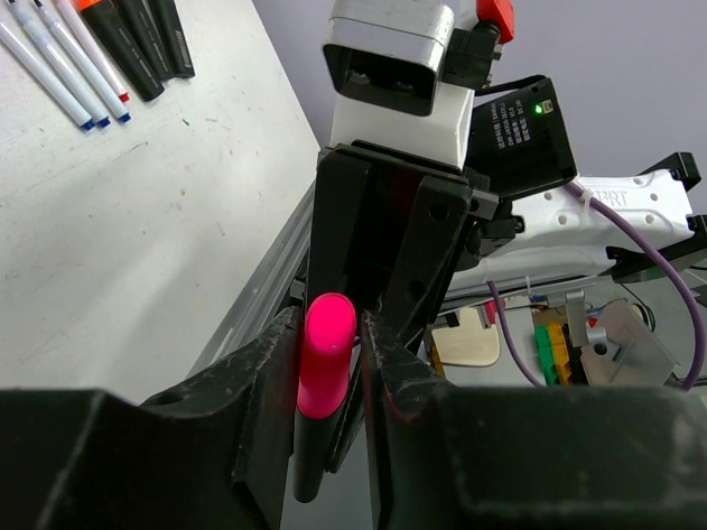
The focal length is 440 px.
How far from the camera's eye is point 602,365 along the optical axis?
3.081 feet

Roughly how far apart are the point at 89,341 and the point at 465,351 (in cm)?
175.8

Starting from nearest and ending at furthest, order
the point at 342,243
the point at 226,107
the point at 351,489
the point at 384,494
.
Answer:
the point at 384,494 < the point at 342,243 < the point at 226,107 < the point at 351,489

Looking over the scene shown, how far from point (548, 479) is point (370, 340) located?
0.082m

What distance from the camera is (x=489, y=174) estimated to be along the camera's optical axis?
0.244 meters

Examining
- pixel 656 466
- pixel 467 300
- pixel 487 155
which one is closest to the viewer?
pixel 656 466

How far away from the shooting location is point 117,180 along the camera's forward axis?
1.040 ft

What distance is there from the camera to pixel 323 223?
18.3 centimetres

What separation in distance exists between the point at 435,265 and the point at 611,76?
2.001 feet

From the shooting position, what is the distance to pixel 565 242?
0.387m

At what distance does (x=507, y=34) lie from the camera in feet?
0.523

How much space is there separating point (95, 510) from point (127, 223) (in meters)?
0.319

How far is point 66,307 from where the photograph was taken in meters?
0.261

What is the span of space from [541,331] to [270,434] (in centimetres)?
318.4

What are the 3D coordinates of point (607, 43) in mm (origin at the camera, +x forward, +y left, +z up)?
(593, -342, 298)

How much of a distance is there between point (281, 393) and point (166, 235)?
0.281 meters

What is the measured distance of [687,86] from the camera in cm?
61.4

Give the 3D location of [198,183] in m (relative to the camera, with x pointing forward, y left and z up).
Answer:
(0.400, 0.141, 0.075)

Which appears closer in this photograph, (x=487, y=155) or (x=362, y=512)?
(x=487, y=155)

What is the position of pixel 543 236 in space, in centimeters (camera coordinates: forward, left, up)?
(35.7, -15.4, 2.3)

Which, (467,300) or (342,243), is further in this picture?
(467,300)

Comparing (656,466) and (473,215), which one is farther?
(473,215)

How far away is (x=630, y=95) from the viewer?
2.067 ft
